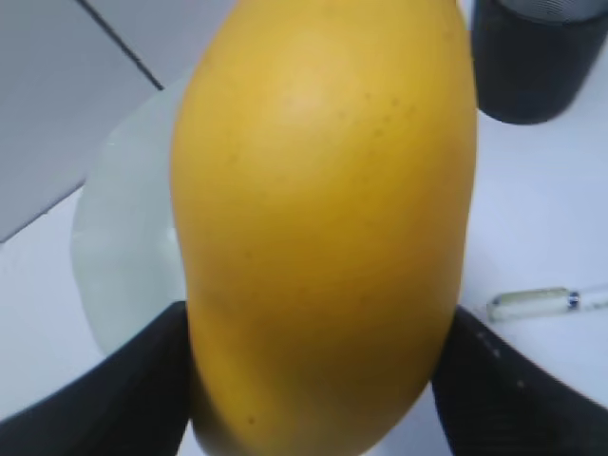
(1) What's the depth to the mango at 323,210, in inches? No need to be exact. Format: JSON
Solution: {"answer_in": 3}
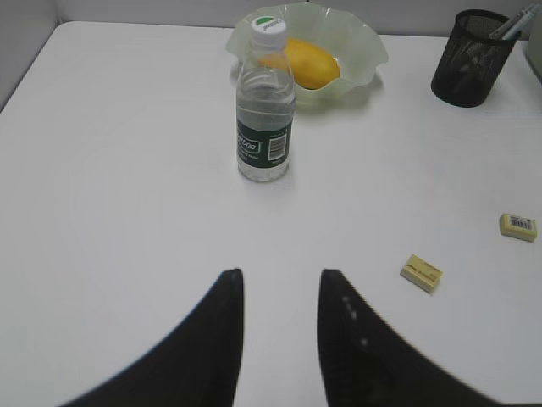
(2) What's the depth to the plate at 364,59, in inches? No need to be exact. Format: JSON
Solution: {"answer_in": 24}
